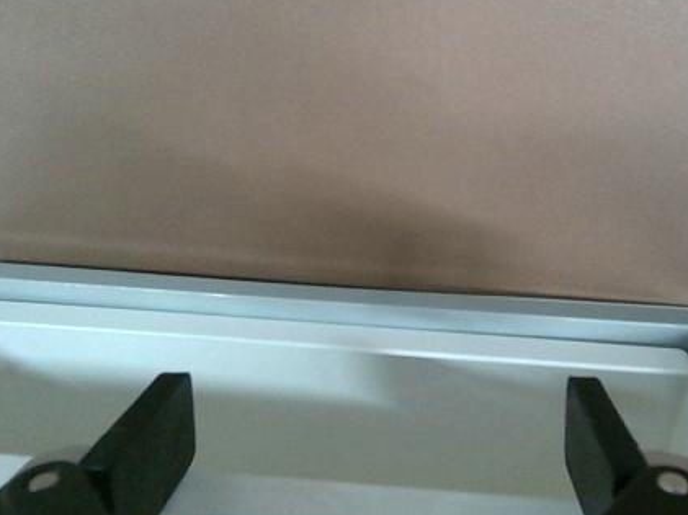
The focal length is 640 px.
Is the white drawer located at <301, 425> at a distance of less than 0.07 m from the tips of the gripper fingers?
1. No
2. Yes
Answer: 2.
